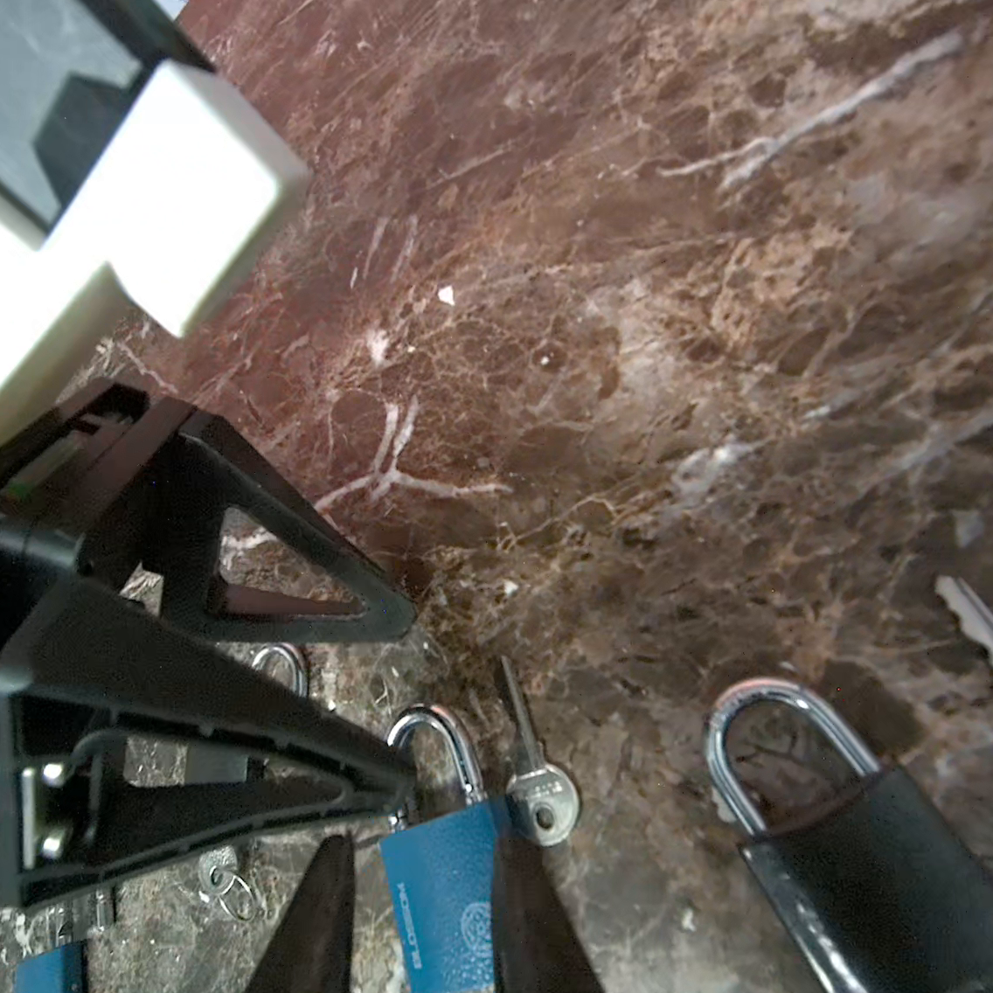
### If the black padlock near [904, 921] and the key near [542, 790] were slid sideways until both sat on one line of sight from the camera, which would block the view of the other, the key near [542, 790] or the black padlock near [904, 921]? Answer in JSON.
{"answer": "the black padlock"}

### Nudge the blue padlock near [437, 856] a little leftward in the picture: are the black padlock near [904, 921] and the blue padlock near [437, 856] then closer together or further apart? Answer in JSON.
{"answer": "further apart"}

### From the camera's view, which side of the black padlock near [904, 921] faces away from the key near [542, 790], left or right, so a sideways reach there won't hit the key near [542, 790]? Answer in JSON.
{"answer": "right"}

